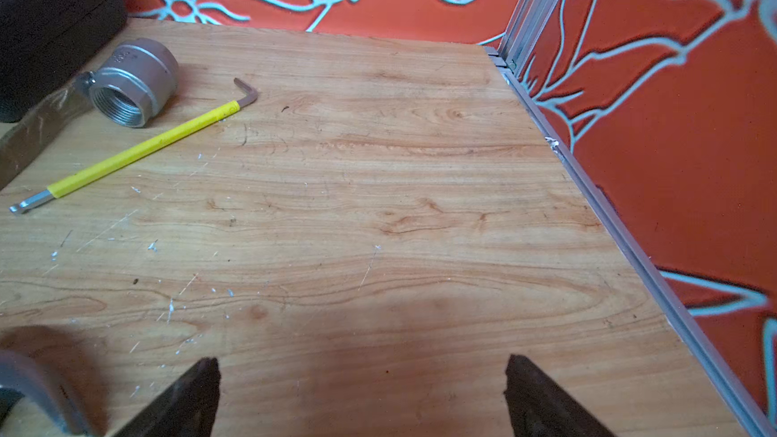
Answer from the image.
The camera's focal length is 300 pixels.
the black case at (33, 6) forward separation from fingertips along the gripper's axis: 209 mm
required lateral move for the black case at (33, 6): left
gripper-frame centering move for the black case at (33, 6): left 261 mm, up 111 mm
